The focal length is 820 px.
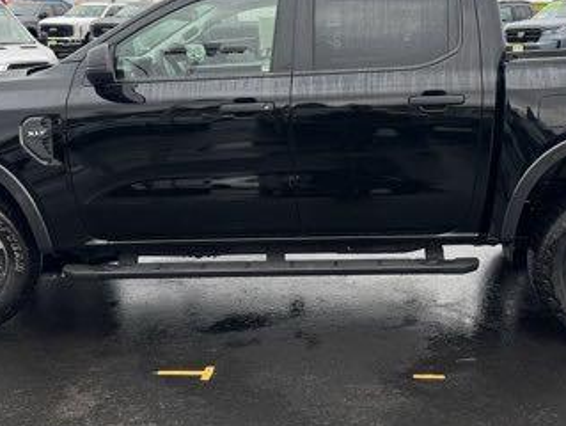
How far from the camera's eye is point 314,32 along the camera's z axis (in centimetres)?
422

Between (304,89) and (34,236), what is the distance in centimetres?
163

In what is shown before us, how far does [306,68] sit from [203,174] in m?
0.76

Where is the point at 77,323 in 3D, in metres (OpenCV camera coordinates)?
(-1.17, 0.63, 4.77)

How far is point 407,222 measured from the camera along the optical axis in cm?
428

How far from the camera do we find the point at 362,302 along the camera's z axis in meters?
4.96

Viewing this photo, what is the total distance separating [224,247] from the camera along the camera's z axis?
442 centimetres

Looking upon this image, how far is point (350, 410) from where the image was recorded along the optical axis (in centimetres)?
361

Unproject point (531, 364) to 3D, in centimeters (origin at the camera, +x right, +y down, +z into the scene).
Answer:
(123, 75, 403)

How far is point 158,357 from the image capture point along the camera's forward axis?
424cm

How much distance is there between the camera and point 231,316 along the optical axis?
4783mm

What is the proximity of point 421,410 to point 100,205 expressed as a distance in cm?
194

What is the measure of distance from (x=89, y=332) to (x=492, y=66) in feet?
8.57

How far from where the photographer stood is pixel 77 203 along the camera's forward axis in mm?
4332

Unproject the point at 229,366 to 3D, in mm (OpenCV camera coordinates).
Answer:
(-258, 751, 4089)

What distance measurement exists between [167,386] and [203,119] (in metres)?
1.31

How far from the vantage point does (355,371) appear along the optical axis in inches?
158

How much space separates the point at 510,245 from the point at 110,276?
2166 mm
